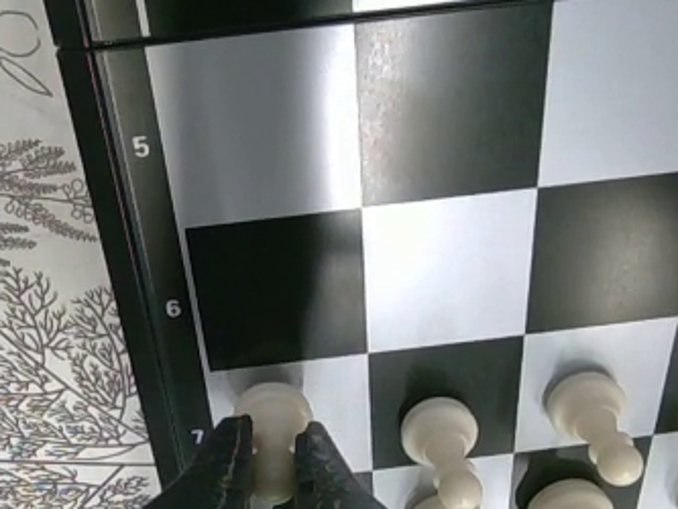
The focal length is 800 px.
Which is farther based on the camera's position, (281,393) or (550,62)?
(281,393)

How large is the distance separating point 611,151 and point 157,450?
0.349 ft

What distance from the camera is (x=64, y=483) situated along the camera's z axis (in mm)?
184

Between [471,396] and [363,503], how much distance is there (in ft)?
0.24

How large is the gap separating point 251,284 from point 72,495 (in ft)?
0.27

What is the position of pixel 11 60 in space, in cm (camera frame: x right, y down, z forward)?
(-5.7, -3.4, 13.9)

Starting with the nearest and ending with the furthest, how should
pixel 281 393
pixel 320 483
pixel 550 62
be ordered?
pixel 320 483, pixel 550 62, pixel 281 393

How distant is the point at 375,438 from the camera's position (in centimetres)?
16.9

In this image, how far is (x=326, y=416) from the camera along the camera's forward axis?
16.4cm

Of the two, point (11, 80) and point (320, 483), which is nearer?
point (320, 483)

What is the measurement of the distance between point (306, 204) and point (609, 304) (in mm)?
65

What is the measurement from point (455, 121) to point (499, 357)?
52mm

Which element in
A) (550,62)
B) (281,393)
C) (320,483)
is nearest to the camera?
(320,483)

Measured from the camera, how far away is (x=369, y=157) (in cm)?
13.9

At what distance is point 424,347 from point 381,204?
3.3 cm

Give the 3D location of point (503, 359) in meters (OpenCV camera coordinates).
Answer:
(0.033, 0.022, 0.163)

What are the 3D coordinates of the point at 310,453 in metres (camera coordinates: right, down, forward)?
(-0.005, 0.031, 0.123)

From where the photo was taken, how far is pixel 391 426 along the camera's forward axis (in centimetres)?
16.8

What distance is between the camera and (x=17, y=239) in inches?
6.07

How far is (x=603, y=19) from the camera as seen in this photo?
134 millimetres

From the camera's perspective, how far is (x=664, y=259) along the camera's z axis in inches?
6.17

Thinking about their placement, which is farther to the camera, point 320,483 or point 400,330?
point 400,330

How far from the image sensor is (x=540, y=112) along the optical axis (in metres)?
0.14
